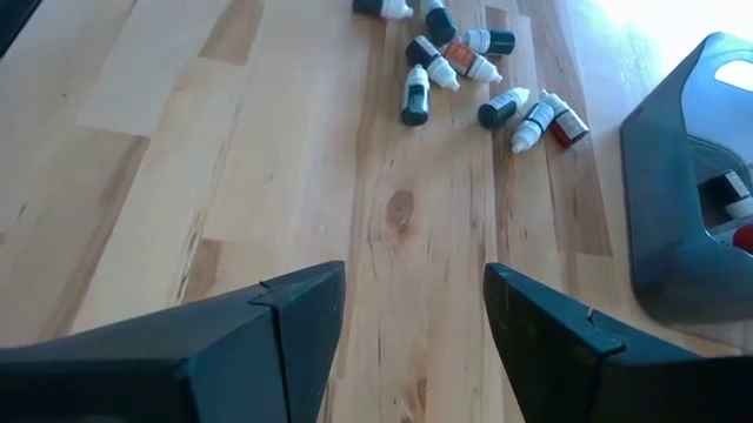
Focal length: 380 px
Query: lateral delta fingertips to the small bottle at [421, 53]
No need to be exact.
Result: 17 millimetres to the right
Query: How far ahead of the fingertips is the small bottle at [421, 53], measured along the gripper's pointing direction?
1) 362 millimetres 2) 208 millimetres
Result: 2
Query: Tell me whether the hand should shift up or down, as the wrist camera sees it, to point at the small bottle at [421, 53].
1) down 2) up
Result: 2
